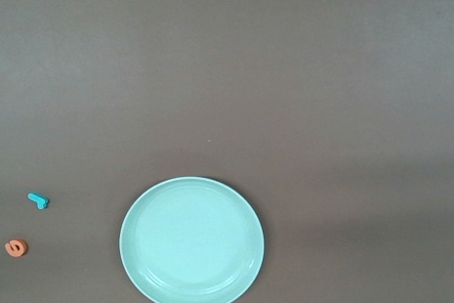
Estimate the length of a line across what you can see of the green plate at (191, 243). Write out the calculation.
True size ≈ 20.0 cm
Edges: (119, 244), (265, 244)
Apparent size = 265 - 119 = 146 px
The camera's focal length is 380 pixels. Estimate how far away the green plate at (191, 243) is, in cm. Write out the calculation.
Depth = focal length × true size / apparent size = 380 × 20.0 / 146 = 52.1 cm
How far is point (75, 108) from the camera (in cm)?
50.2
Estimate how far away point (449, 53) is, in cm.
48.0
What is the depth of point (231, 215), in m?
0.527
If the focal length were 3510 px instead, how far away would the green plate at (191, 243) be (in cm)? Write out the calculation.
Depth = focal length × true size / apparent size = 3510 × 20.0 / 146 = 480.8 cm
